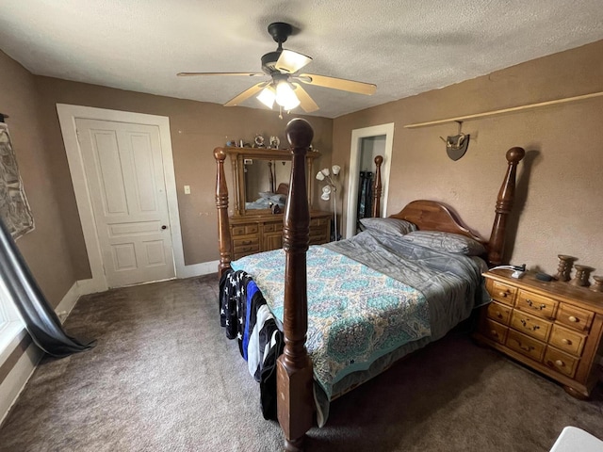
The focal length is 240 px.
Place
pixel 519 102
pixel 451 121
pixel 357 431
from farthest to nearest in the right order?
1. pixel 451 121
2. pixel 519 102
3. pixel 357 431

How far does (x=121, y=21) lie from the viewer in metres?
1.49

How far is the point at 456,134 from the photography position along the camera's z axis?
253 cm

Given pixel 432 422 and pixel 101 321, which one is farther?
pixel 101 321

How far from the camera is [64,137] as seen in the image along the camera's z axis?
258 centimetres

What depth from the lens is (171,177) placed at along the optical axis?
3.13 meters

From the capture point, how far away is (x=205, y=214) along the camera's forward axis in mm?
3457

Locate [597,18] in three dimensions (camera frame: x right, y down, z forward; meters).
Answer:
(1.73, -1.21, 1.42)

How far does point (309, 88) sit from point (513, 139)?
2.01m

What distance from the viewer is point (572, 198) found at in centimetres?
184

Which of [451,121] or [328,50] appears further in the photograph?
[451,121]

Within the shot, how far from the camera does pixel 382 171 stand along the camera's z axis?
11.1 feet

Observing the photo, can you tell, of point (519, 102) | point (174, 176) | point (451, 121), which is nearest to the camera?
point (519, 102)

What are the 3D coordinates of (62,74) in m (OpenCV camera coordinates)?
(-2.32, -1.47, 2.36)

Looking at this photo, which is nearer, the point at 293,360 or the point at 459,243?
the point at 293,360

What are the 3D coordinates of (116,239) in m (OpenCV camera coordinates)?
(-2.29, 0.17, 3.01)

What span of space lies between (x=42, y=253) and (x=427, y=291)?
3291mm

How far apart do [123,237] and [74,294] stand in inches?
30.2

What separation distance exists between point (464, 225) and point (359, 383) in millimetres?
1967

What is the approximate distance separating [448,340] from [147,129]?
393 cm

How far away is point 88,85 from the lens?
102 inches

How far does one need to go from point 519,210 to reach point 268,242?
2.74 meters

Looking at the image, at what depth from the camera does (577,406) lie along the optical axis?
61.1 inches
